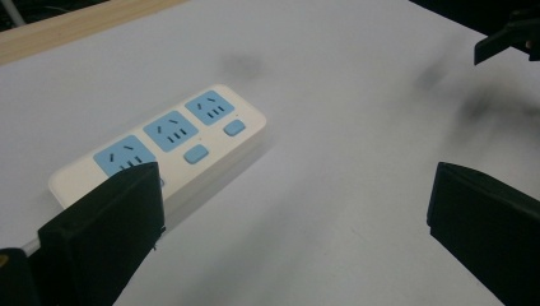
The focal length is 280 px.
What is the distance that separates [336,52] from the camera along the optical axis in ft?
1.249

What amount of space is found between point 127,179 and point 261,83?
0.267 m

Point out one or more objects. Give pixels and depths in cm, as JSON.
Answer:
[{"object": "strip", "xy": [166, 139], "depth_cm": 22.6}]

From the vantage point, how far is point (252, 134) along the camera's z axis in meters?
0.244

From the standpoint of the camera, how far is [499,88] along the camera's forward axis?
15.30 inches

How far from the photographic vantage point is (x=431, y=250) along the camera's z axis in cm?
23.5

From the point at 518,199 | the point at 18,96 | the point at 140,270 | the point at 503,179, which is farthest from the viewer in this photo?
the point at 503,179

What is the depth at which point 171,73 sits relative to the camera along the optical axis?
313 mm

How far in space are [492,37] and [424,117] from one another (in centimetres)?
10.4

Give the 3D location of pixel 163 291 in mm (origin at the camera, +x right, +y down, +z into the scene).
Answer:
(-74, 95, 190)

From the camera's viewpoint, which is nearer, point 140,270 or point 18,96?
point 140,270

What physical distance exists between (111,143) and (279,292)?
0.566ft

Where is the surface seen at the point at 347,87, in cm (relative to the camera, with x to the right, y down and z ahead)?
(9.5, -8.2, 34.3)

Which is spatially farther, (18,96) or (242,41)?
(242,41)

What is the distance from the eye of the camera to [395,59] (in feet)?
1.288

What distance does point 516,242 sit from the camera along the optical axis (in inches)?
2.41

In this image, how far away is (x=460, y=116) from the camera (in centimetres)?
34.2

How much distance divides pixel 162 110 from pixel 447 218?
0.874 feet
